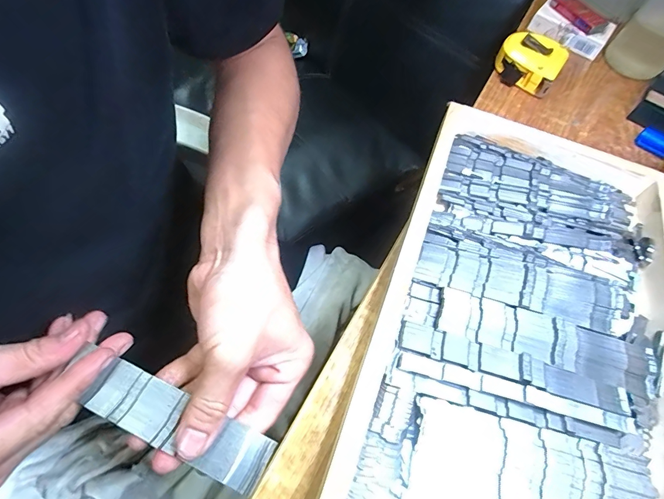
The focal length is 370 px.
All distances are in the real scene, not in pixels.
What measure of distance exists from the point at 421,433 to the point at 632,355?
0.152 meters

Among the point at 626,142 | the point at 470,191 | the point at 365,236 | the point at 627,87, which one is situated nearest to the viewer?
the point at 470,191

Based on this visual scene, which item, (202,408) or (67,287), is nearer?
(202,408)

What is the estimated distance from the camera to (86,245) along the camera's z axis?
0.281m

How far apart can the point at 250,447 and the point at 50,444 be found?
179 millimetres

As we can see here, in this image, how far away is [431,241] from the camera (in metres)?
0.278

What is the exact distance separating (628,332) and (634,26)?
0.388 metres

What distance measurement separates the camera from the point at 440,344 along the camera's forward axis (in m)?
0.237

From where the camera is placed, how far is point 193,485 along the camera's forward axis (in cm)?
36.4

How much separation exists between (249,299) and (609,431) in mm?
226

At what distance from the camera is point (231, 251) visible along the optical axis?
0.787 feet

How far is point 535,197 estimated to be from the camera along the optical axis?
306 mm

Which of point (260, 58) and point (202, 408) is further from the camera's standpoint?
point (260, 58)

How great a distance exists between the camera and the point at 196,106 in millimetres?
471

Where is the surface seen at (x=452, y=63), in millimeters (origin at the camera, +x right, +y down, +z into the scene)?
(253, -390, 762)

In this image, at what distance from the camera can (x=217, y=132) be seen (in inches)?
12.25

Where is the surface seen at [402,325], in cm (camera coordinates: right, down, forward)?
(4.6, 4.8, 24.3)

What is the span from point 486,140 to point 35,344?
0.377 meters

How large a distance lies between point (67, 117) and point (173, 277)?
17.4 cm

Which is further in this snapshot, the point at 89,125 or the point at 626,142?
the point at 626,142

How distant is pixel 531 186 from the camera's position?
313mm

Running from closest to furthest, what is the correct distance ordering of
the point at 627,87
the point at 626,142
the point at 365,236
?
the point at 626,142 → the point at 627,87 → the point at 365,236

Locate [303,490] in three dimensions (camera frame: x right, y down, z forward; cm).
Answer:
(-1.6, 13.1, 21.1)
